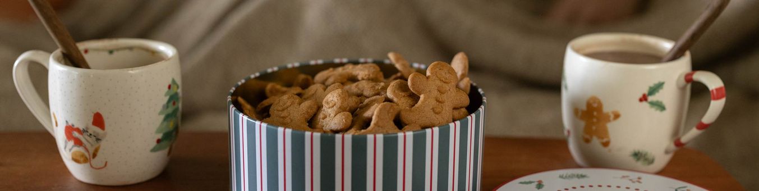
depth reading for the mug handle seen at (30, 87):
78 cm
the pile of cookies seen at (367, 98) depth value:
71 cm
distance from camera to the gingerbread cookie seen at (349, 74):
76 cm
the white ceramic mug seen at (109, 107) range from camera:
74 cm
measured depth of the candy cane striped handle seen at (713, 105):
77 cm
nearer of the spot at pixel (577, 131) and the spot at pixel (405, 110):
The spot at pixel (405, 110)
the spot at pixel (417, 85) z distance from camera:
69 cm
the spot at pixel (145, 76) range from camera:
74 cm
